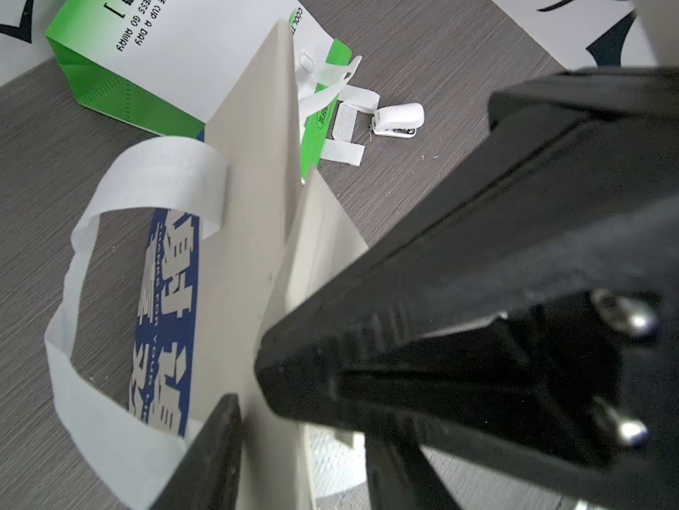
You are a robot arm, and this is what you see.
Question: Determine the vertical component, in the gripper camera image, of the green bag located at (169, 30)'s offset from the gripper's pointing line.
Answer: Should be 91 mm up.

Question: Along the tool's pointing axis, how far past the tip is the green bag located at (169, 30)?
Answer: 302 mm more.

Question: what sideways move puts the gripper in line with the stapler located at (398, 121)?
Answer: Close to 121 mm to the right.

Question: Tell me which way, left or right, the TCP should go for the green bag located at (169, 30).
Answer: I'd say left.

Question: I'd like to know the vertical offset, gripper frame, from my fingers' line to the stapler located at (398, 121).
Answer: Looks like 1 mm up.

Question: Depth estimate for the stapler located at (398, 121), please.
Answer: Somewhere near 411 mm.

